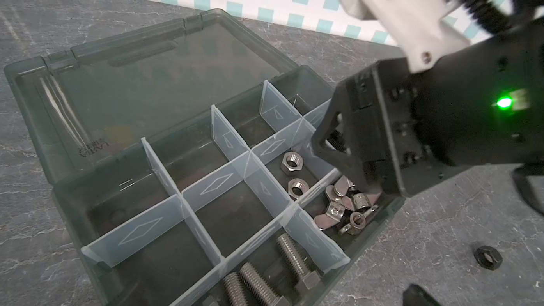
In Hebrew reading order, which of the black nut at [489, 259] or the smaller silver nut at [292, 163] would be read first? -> the black nut
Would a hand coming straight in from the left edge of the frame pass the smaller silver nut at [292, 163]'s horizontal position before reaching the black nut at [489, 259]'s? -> yes
